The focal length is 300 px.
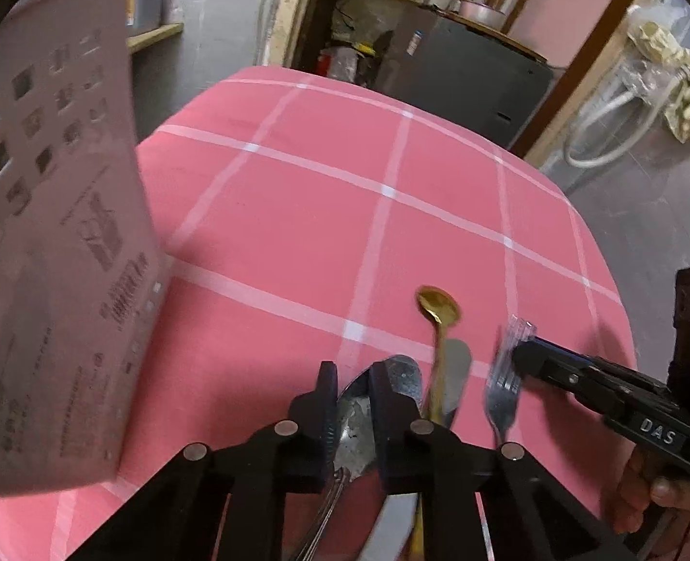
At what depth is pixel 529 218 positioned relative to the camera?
0.744 ft

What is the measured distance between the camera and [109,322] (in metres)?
0.078

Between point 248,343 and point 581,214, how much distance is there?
2.796 ft

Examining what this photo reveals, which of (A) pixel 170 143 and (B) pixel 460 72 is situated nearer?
(A) pixel 170 143

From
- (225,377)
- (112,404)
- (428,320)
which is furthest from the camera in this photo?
(428,320)

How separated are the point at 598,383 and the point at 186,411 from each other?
0.625 ft

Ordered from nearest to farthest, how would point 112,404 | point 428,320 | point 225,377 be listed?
point 112,404 < point 225,377 < point 428,320

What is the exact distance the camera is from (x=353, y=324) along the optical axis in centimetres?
14.3

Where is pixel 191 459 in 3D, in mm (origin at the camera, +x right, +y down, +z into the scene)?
(-40, 45, 59)

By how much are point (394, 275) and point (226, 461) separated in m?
0.128

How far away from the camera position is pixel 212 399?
0.353 feet

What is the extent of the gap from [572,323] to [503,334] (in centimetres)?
8.0

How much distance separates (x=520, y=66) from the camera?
2.260 feet

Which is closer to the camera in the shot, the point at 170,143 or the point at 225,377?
the point at 225,377

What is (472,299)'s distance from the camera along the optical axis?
17.1 cm

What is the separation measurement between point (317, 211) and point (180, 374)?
117 millimetres

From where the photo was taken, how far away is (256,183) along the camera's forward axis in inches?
6.88

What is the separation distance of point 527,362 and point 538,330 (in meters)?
0.040

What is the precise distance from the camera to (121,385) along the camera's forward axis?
0.290 ft

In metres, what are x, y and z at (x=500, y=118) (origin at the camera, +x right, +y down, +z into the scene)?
(0.574, -0.615, 0.884)

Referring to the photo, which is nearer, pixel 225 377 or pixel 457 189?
pixel 225 377

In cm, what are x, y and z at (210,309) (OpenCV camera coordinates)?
(-6.3, 1.3, 12.8)

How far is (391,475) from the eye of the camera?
0.198 ft
